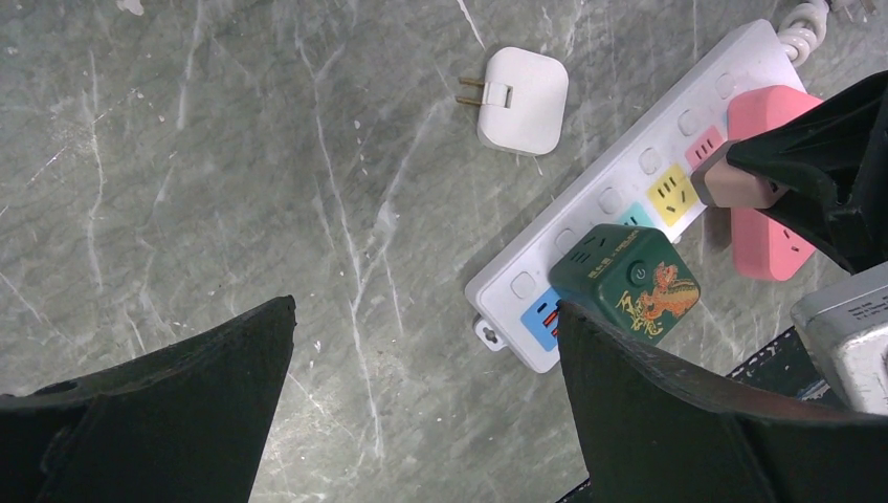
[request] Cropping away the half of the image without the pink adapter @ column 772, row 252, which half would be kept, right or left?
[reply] Right
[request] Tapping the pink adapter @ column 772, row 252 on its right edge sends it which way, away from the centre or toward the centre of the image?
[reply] Toward the centre
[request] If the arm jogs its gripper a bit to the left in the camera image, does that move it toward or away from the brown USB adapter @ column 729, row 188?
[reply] Away from
